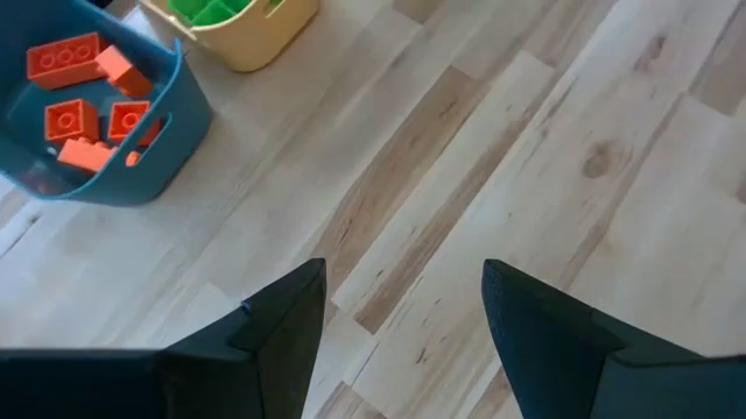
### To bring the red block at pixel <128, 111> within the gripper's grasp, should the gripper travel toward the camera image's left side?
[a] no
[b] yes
b

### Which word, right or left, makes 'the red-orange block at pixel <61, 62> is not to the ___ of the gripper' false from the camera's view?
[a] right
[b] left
b

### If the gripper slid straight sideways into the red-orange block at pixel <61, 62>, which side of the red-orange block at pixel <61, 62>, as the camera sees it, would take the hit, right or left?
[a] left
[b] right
b

